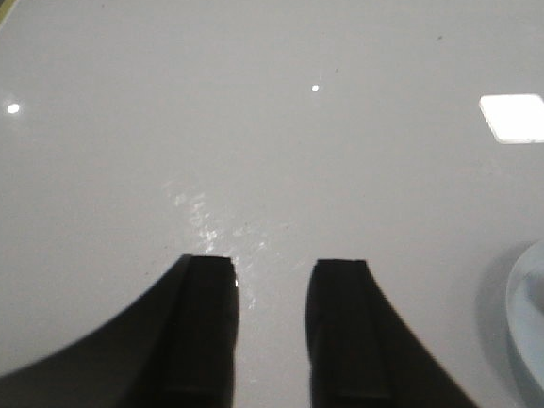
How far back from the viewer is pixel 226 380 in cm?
7.7

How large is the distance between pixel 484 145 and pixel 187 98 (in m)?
0.346

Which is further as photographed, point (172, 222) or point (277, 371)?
point (172, 222)

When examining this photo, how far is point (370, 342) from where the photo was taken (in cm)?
8.3

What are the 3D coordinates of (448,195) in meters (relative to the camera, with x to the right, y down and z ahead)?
(0.174, -0.009, 0.457)

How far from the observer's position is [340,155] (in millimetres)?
495

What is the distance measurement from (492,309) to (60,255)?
371mm

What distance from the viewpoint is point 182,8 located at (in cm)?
70.1

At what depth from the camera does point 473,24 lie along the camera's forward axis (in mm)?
663

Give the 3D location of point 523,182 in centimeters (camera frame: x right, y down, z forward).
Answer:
(25.4, -2.2, 46.8)

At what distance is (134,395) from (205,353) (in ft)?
0.056

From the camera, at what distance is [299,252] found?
417 millimetres

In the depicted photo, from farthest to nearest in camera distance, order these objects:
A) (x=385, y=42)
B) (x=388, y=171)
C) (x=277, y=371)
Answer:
(x=385, y=42) > (x=388, y=171) > (x=277, y=371)

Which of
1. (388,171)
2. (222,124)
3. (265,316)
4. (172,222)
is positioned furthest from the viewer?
(222,124)

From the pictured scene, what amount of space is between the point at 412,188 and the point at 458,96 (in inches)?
6.75

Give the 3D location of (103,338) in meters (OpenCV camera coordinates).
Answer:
(-0.028, 0.022, 0.079)

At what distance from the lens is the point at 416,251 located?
41.7cm

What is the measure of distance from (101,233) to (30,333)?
101 millimetres

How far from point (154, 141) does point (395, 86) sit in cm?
30.2

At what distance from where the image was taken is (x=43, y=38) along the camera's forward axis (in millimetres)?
650

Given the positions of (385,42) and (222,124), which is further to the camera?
(385,42)

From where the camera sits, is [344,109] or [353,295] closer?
[353,295]

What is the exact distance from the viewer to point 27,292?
0.395m
